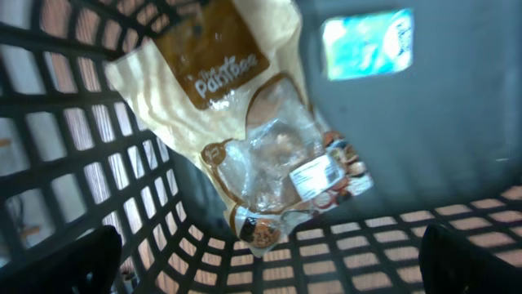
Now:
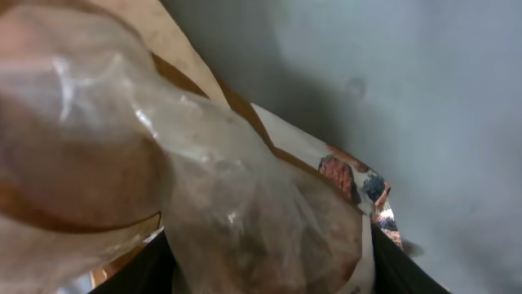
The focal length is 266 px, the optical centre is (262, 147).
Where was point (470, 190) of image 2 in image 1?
[372, 154]
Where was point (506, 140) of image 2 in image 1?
[384, 139]
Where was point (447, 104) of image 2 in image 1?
[368, 124]
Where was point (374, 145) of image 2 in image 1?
[344, 132]
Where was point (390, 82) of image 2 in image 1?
[352, 113]
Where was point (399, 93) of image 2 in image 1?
[354, 117]
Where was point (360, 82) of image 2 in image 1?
[343, 111]
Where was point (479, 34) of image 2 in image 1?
[379, 106]
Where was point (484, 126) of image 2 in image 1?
[378, 133]
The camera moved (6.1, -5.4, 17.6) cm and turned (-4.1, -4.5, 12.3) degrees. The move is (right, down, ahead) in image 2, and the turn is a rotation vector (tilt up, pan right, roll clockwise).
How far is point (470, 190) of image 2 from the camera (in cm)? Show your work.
Same point in image 1: (372, 154)
Lens distortion: small
Corrected for the turn = (372, 154) rotated by (4.1, 4.5, -12.3) degrees = (395, 108)
Disparity in y = 108 - 190 = -82 px
Pixels from centre = 108 - 147 = -39 px
Depth = (focal length * move down - pixels from centre * move ahead) / disparity = (266 * (-5.4) - (-39) * 17.6) / (-82) = (-1436.4 - (-686.4)) / (-82) = -750 / (-82) = 9.1 cm
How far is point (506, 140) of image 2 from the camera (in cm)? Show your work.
Same point in image 1: (384, 139)
Lens distortion: small
Corrected for the turn = (384, 139) rotated by (4.1, 4.5, -12.3) degrees = (404, 90)
Disparity in x = 404 - 506 = -102 px
Pixels from centre = 404 - 262 = 142 px
Depth = (focal length * move right - pixels from centre * move ahead) / disparity = (266 * 6.1 - 142 * 17.6) / (-102) = (1622.6 - 2499.2) / (-102) = -876.6 / (-102) = 8.6 cm
